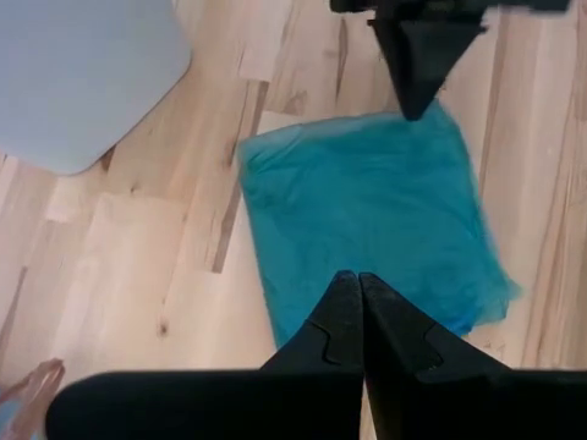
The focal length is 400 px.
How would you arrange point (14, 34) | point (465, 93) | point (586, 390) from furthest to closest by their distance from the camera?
point (465, 93) → point (14, 34) → point (586, 390)

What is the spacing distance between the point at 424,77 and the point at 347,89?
0.126 m

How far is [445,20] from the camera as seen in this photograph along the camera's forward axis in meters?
0.252

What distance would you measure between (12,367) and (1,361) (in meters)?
0.011

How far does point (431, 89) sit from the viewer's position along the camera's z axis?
11.55 inches

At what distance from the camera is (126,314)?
0.364 m

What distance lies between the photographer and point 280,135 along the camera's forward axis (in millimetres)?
392

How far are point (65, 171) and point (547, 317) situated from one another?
18.26 inches

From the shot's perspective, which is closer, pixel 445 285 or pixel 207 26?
pixel 445 285

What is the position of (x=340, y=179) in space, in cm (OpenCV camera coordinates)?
(4.5, -3.9, 37.5)

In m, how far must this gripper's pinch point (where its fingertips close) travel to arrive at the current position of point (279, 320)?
0.258

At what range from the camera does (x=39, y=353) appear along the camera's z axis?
1.185 feet

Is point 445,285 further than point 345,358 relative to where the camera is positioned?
Yes

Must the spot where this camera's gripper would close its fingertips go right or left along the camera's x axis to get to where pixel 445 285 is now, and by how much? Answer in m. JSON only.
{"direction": "right", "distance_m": 0.119}

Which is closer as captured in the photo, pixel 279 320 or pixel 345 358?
pixel 345 358

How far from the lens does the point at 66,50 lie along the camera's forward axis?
11.36 inches

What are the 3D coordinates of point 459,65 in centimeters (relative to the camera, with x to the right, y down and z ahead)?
(17.3, -16.2, 40.1)

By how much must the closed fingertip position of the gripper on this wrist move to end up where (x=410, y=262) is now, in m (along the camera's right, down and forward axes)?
(0.088, 0.019, 0.246)

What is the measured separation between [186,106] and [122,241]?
14.5 cm

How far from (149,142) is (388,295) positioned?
1.188 ft

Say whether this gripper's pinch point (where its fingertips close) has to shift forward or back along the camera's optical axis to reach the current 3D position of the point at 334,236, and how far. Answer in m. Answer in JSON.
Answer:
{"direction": "forward", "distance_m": 0.256}

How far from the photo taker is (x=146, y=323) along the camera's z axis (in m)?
0.362

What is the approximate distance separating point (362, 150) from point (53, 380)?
1.072 feet

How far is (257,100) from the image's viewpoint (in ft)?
1.322

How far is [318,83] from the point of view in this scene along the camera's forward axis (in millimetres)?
404

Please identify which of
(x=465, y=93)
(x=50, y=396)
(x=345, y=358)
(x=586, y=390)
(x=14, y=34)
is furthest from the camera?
(x=465, y=93)

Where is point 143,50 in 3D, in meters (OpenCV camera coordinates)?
(-0.125, -0.143, 0.344)
